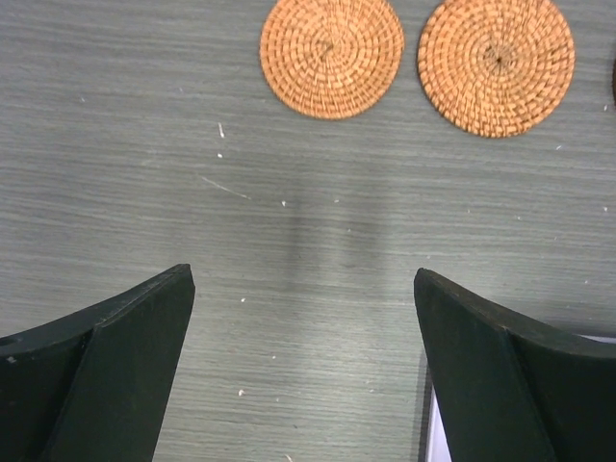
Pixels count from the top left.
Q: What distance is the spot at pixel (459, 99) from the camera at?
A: approximately 25.7 cm
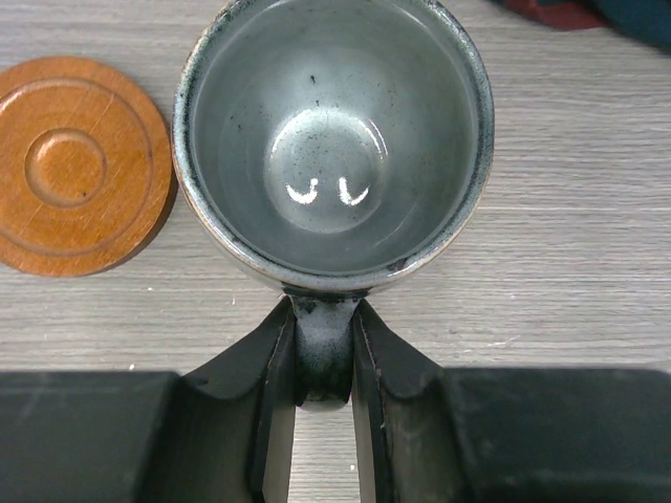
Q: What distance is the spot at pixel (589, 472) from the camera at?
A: approximately 2.9 cm
